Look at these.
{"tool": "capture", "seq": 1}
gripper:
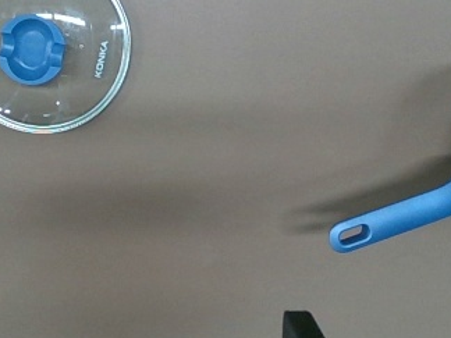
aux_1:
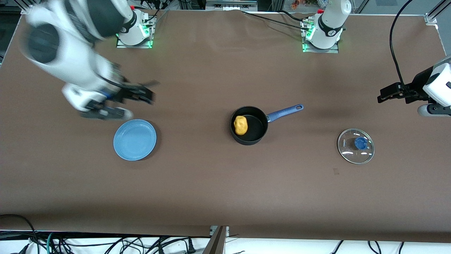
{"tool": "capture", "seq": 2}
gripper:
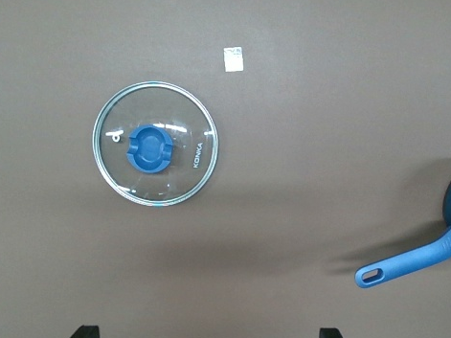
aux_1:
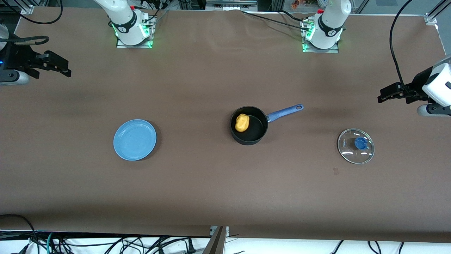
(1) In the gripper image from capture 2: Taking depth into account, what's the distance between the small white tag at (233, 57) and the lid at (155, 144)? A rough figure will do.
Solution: Best guess: 159 mm.
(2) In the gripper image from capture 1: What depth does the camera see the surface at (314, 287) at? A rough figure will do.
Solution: About 617 mm from the camera.
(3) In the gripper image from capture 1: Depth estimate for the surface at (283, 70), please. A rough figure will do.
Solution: Roughly 540 mm from the viewpoint.
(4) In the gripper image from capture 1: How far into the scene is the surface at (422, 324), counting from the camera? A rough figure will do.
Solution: Close to 654 mm.
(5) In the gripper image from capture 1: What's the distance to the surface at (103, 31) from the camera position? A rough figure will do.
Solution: It's roughly 494 mm from the lens.
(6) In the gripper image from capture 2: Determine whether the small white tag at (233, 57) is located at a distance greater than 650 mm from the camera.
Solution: nope
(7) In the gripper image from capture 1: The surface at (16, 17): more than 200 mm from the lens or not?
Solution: yep
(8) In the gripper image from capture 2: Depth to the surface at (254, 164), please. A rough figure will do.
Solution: Depth: 532 mm.
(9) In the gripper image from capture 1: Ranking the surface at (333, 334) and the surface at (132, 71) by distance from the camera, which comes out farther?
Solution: The surface at (333, 334) is deeper.
